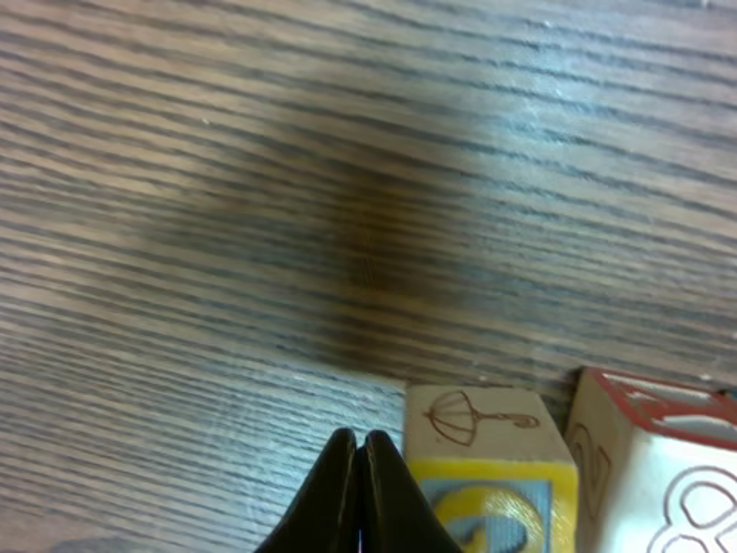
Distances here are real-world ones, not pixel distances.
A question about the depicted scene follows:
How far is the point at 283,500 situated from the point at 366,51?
0.350ft

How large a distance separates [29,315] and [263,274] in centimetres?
6.1

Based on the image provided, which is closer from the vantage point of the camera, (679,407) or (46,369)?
(679,407)

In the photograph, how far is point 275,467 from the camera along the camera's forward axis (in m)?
0.123

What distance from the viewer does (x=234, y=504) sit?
0.413 ft

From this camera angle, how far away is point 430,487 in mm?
88

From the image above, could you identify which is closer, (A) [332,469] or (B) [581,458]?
(A) [332,469]

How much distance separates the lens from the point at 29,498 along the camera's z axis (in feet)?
0.430

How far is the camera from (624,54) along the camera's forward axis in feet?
0.320

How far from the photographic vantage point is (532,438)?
95mm

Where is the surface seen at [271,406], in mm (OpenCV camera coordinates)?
(-24, 31, 119)

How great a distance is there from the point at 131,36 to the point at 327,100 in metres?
0.045

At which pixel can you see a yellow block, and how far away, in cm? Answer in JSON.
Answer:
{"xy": [476, 418], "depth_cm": 10.1}

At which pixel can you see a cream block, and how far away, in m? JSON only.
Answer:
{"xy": [670, 484], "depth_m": 0.082}

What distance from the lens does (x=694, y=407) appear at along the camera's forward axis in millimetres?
96

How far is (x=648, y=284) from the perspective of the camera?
4.17 inches

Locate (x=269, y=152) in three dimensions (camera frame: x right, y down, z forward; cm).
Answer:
(-2.2, -2.7, 10.7)

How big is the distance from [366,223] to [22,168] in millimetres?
81
